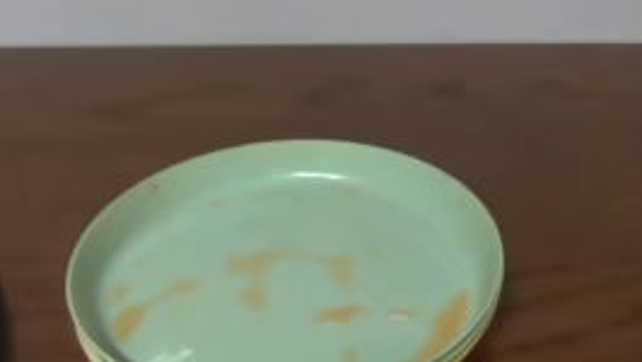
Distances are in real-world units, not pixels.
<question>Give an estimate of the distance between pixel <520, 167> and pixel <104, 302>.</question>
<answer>239 mm</answer>
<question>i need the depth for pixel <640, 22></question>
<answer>It's roughly 602 mm from the lens.</answer>
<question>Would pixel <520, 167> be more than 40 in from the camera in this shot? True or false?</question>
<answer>False.</answer>
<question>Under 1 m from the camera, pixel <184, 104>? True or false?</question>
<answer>True.</answer>
